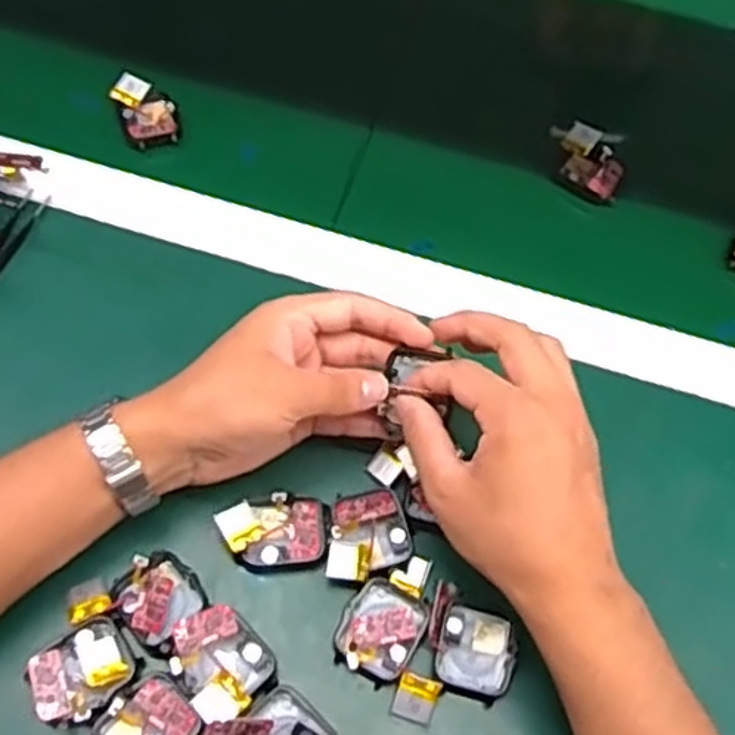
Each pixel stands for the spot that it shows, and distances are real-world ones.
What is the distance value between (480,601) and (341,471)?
0.321 ft

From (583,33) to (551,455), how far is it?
92.4 centimetres

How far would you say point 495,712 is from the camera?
1.383 ft

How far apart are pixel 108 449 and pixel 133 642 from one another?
94mm

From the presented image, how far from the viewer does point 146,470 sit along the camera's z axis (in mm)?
408

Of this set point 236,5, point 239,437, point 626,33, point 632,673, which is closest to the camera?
point 632,673

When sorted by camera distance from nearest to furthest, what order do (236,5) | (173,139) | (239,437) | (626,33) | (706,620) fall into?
(239,437) < (706,620) < (173,139) < (626,33) < (236,5)

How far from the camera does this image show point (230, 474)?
44.1 cm

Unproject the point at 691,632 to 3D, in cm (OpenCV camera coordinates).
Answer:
(16.5, 13.5, 44.8)

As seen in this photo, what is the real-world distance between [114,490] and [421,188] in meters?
0.301

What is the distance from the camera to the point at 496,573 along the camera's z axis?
0.387m

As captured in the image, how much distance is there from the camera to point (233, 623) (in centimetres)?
41.7

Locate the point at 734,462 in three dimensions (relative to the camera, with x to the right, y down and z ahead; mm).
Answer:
(207, 54, 497)

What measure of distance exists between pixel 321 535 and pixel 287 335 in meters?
0.103

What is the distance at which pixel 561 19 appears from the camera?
3.790 feet

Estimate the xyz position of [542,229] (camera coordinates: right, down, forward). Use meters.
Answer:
(0.118, -0.093, 0.595)

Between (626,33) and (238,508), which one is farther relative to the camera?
(626,33)

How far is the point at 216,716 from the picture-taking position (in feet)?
1.276

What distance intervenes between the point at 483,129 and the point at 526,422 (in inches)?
38.18

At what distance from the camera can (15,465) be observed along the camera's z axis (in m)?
0.391

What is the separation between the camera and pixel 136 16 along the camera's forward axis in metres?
1.445

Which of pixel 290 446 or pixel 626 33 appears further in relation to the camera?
pixel 626 33
